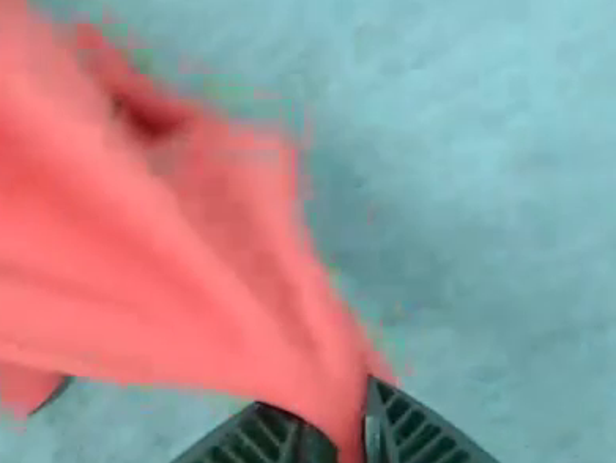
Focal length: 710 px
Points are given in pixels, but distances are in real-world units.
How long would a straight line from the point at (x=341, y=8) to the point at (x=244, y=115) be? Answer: 73 millimetres
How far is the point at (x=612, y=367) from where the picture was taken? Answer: 352 millimetres
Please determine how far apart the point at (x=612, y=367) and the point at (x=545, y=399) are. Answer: 43 millimetres
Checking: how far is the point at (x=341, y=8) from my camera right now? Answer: 350 millimetres
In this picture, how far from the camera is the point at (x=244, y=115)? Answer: 331 millimetres
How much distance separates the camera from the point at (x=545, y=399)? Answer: 341 millimetres
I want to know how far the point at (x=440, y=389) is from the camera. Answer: 330 millimetres
